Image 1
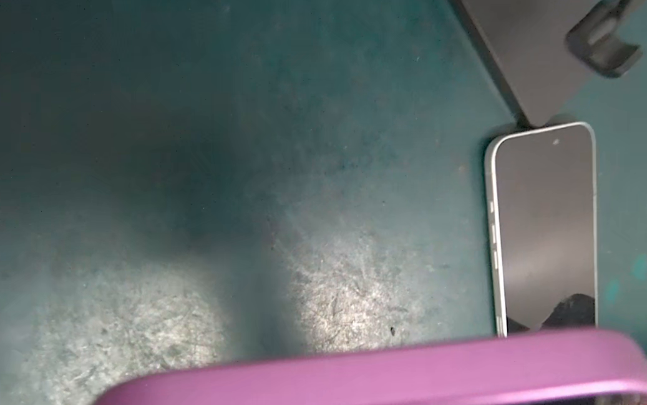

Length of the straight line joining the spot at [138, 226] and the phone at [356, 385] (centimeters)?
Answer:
15.8 centimeters
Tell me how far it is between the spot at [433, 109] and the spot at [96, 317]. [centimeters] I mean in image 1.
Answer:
17.6 centimeters
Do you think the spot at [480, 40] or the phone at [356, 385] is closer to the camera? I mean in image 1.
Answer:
the phone at [356, 385]
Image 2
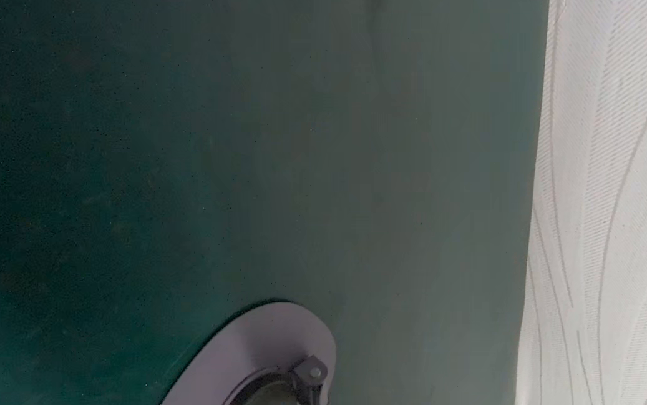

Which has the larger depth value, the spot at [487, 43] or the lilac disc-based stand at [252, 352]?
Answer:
the spot at [487, 43]
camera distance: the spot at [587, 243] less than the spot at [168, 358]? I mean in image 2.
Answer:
no
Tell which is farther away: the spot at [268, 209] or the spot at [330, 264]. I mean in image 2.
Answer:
the spot at [330, 264]
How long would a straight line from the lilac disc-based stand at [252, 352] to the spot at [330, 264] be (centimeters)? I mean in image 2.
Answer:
4.5 centimeters
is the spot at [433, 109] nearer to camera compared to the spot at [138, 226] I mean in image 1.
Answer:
no
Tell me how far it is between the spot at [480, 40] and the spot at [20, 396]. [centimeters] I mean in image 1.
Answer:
25.0 centimeters
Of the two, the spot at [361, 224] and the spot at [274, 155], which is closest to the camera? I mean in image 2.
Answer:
the spot at [274, 155]
